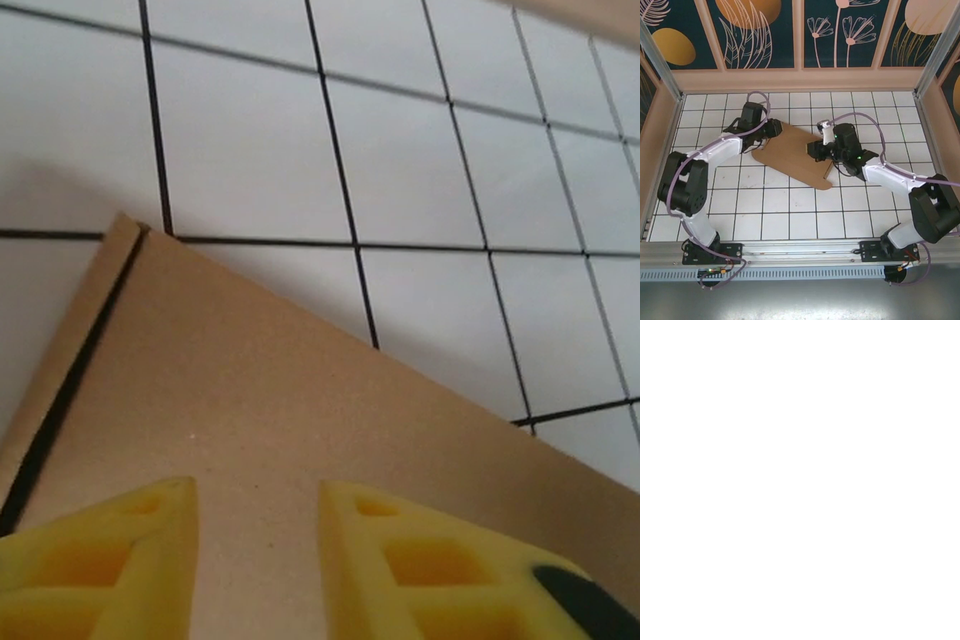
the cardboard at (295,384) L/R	right
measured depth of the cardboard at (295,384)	225 mm
